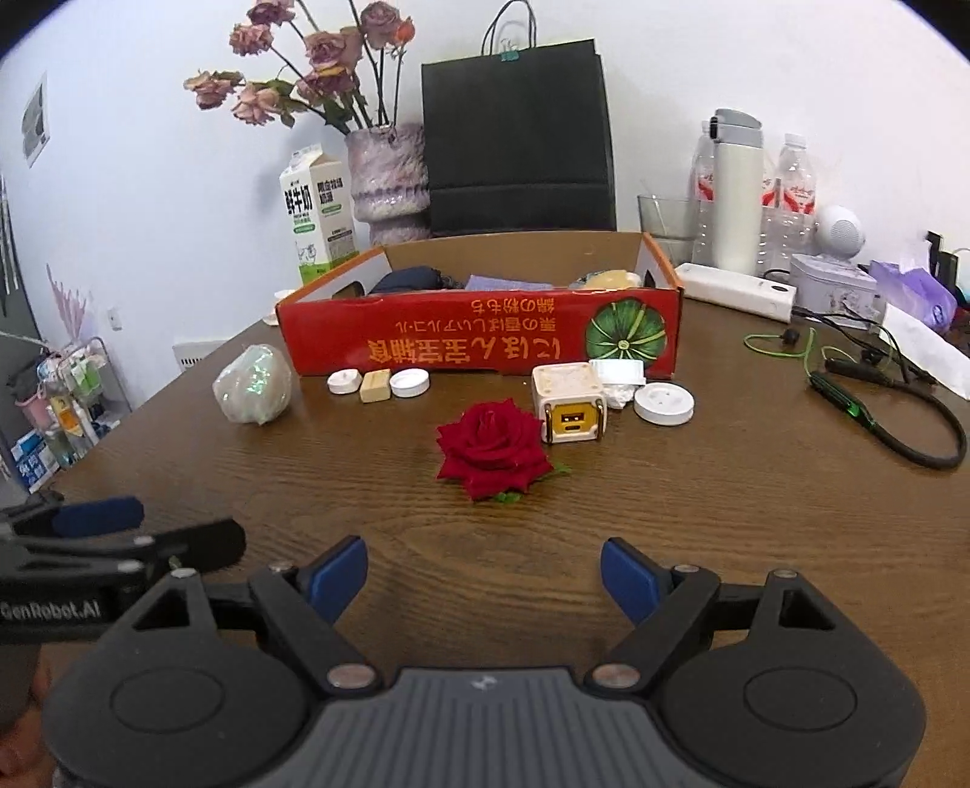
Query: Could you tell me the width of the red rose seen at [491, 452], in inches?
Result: 2.2 inches
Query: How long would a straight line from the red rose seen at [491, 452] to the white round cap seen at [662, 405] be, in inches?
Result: 4.8 inches
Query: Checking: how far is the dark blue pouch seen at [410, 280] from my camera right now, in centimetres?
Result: 45.9 centimetres
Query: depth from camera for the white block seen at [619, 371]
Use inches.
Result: 10.9 inches
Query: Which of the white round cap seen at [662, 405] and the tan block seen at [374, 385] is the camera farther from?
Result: the tan block
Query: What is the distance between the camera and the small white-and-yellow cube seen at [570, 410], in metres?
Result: 0.252 metres
